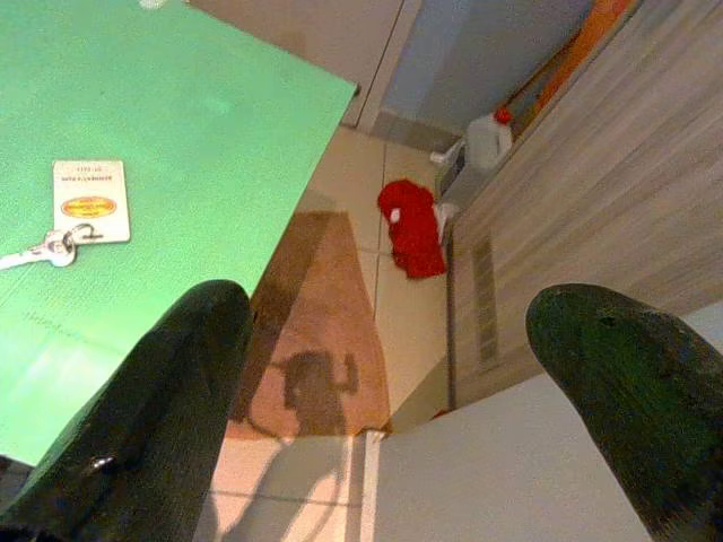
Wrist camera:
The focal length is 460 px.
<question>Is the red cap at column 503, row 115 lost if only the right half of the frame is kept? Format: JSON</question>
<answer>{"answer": "no"}</answer>
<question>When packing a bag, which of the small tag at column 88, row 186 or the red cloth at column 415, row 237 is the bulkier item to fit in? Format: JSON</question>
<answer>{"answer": "the red cloth"}</answer>
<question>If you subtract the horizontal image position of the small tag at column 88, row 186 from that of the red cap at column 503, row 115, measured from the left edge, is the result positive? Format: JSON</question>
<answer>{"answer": "yes"}</answer>
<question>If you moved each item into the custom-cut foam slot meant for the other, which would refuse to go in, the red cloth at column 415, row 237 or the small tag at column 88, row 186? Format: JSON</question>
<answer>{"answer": "the red cloth"}</answer>
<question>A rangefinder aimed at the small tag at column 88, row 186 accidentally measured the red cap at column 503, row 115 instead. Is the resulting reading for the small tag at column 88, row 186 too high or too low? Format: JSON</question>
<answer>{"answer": "too high"}</answer>
